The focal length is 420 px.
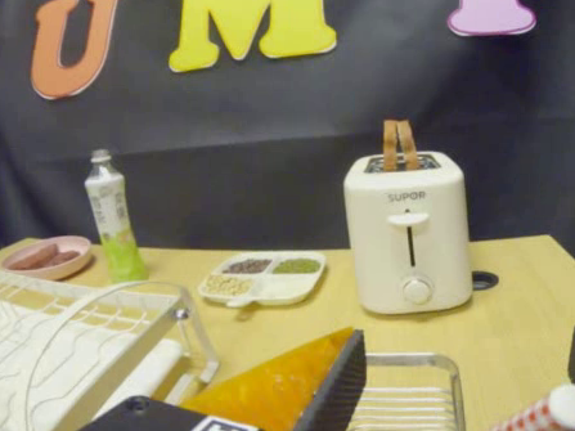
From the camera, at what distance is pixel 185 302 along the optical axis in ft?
1.208

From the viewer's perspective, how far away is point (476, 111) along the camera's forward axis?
2.136ft

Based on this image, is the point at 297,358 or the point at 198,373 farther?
the point at 198,373

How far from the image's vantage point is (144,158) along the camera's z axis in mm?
856

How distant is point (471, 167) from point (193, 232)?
57.4 cm

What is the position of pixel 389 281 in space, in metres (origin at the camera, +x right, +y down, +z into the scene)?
(0.098, 0.075, 0.401)

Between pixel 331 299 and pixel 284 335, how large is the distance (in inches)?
3.77

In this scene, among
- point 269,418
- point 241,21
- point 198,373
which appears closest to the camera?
point 269,418

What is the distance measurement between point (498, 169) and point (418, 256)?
0.398 m

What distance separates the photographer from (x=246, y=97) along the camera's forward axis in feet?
2.523

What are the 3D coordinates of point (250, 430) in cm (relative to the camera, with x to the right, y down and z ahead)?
(-1.6, 5.7, 8.7)

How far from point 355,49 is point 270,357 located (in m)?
0.596

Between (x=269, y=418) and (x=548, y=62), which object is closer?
(x=269, y=418)

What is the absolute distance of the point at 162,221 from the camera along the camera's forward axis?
0.878 m

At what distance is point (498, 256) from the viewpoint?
1.729 ft

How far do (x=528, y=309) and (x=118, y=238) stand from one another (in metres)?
0.559

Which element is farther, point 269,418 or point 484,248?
point 484,248

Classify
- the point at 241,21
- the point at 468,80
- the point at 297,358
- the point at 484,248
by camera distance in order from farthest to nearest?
the point at 241,21, the point at 468,80, the point at 484,248, the point at 297,358

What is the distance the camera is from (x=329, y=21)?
69.8 centimetres

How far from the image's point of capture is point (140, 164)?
0.861 meters

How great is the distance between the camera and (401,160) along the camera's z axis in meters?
0.459

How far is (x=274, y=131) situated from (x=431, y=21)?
370mm

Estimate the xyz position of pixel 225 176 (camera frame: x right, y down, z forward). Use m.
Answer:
(-0.125, -0.081, 0.810)
